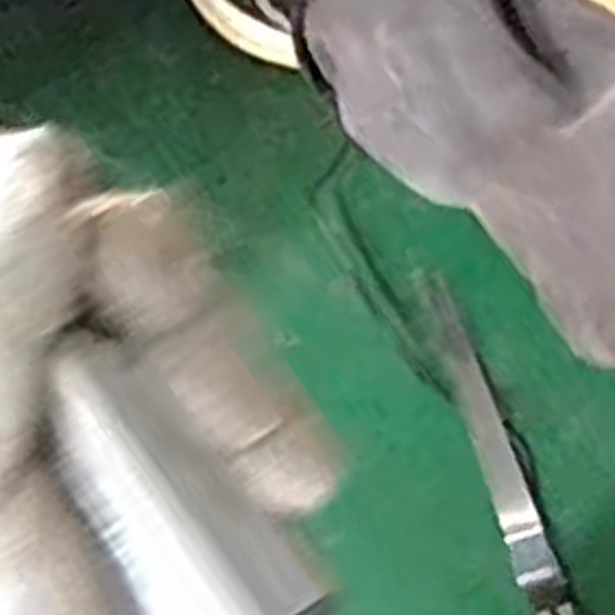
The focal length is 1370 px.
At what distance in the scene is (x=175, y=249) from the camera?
264mm

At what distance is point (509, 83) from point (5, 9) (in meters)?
0.453

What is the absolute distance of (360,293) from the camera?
2.879 ft

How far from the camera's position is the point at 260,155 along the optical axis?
93.1 centimetres

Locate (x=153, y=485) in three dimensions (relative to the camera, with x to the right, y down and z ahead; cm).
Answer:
(-2.7, 3.2, 25.0)

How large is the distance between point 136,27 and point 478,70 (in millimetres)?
385

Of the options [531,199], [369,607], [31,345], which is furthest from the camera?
[369,607]

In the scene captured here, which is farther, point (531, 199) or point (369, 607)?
point (369, 607)

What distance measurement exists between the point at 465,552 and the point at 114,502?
587 mm

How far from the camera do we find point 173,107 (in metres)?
0.940

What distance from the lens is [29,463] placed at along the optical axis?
0.237m

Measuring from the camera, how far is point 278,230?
3.006ft

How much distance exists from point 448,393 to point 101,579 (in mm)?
621

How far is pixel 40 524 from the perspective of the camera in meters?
0.232

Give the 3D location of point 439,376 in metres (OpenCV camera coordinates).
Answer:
(0.082, 0.043, 0.852)

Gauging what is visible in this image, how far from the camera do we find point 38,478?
0.238 meters

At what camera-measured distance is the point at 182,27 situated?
944 millimetres

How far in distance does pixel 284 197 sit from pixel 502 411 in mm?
210

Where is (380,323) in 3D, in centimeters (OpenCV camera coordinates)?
(4.7, 1.0, 86.9)

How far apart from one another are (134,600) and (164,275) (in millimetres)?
58

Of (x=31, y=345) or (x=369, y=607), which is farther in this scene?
(x=369, y=607)

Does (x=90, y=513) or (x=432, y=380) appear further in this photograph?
(x=432, y=380)

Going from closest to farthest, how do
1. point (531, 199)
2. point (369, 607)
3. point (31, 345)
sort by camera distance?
point (31, 345) < point (531, 199) < point (369, 607)
